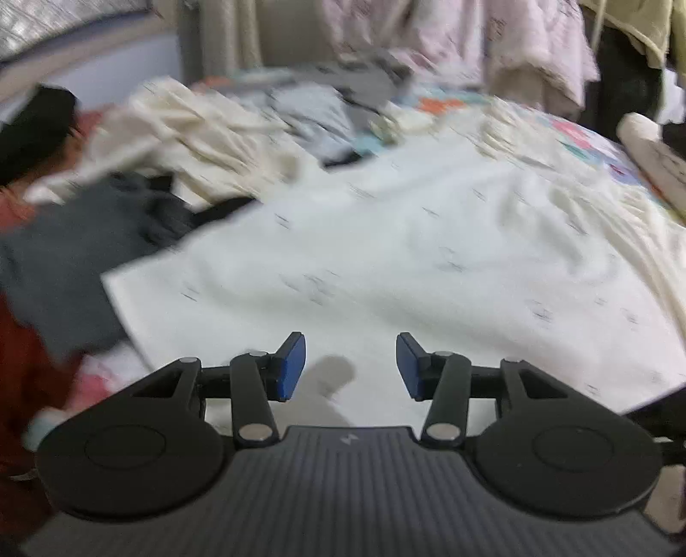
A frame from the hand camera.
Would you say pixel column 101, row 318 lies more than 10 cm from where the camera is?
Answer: yes
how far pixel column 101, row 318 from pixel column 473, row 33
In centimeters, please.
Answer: 91.4
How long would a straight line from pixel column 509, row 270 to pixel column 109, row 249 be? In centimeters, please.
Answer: 31.7
